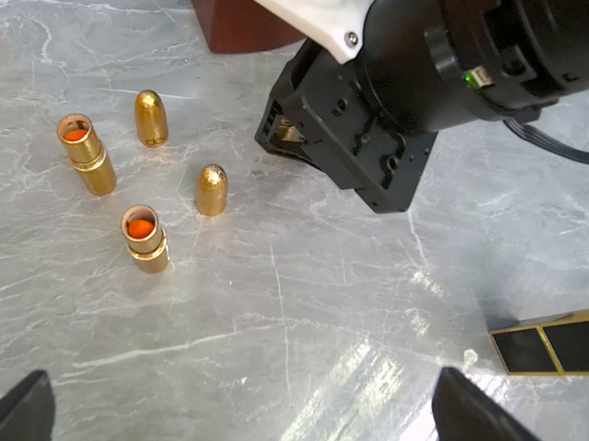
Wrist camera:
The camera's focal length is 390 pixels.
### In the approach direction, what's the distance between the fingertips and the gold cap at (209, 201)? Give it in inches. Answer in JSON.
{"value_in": 5.0}

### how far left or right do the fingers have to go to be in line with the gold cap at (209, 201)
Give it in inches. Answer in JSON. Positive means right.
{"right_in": -0.8}

